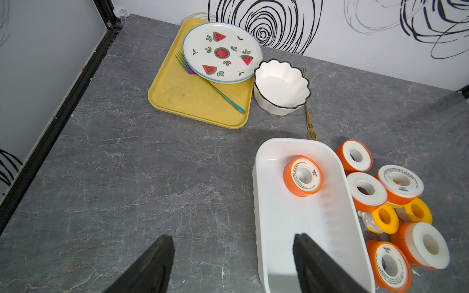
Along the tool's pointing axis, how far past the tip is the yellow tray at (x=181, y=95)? Around 324 millimeters.
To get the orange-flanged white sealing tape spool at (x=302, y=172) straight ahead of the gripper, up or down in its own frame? Down.
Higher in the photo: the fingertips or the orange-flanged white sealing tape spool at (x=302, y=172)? The orange-flanged white sealing tape spool at (x=302, y=172).
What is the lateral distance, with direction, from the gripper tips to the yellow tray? Left by 117 millimeters.
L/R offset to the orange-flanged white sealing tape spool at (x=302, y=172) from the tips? Right by 141 millimeters.
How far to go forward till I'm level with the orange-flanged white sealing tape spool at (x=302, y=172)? Around 216 millimeters.
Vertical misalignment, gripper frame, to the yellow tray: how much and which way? Up by 19 millimeters.
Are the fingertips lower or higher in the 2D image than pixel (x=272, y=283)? Higher.
